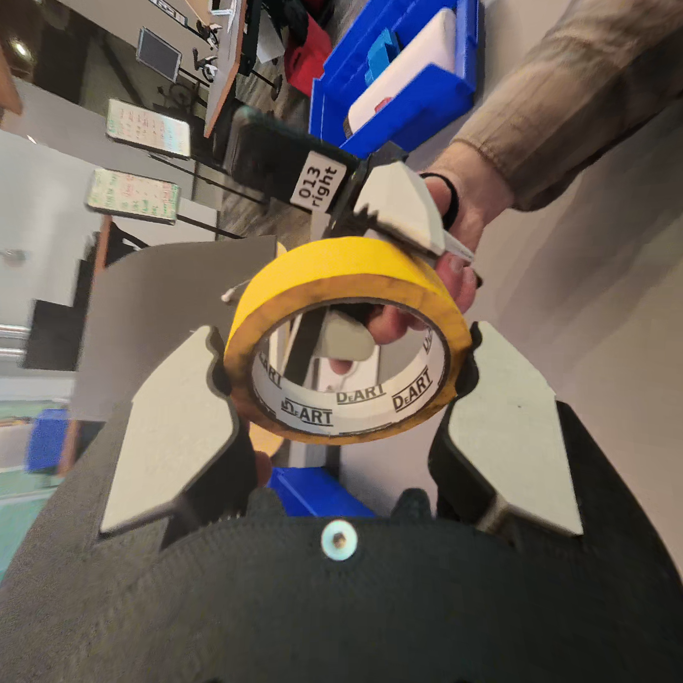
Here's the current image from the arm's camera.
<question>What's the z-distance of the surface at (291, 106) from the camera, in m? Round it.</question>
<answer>2.81 meters or so.</answer>
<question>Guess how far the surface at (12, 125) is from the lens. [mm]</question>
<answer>Approximately 4431 millimeters.</answer>
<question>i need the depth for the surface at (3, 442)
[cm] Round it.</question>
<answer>110 centimeters or so.</answer>
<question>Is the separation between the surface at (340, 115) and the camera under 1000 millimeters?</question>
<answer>Yep.</answer>
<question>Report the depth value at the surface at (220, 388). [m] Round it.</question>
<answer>0.10 meters.</answer>
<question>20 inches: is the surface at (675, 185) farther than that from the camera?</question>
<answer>Nope.</answer>
